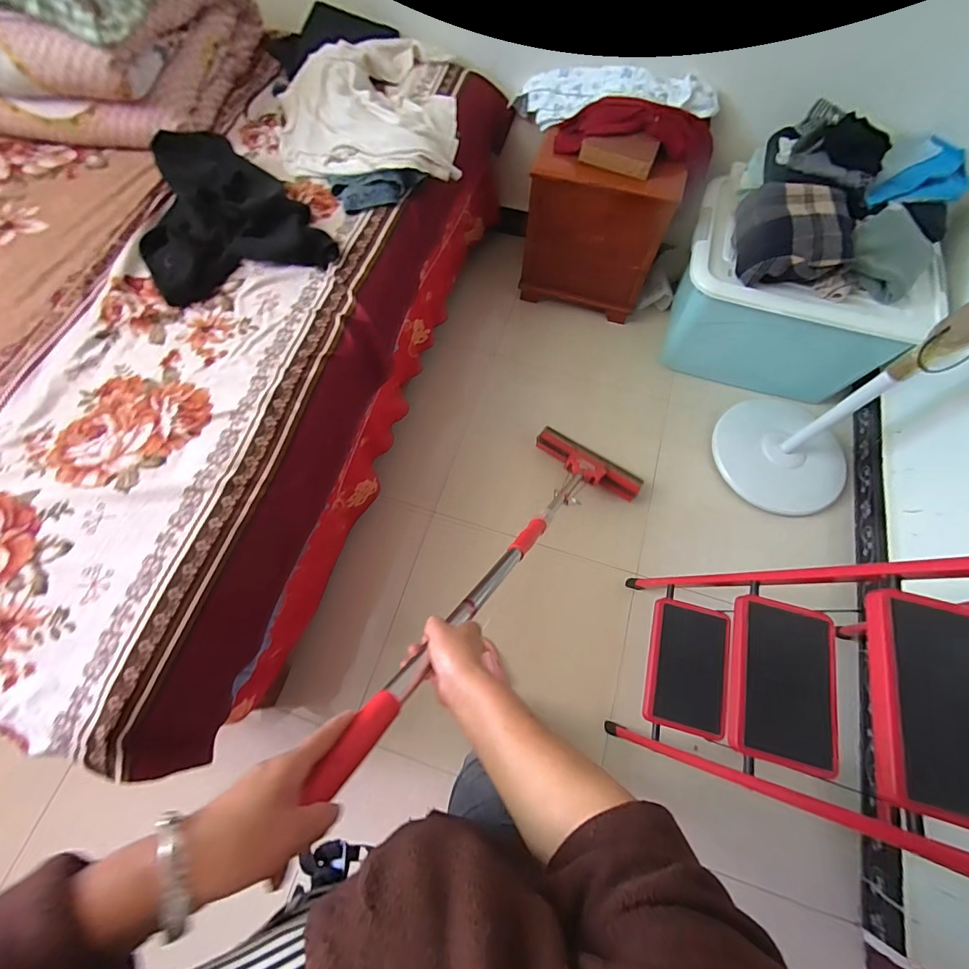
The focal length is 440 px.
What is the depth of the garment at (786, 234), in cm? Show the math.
Edge pixels: (731, 236), (853, 236)
Physical size ≈ 30.3 cm
Size in the image = 853 − 731 = 122 px
Depth = focal length × physical size ÷ size in the image = 440 × 30.3 ÷ 122 = 109.3 cm
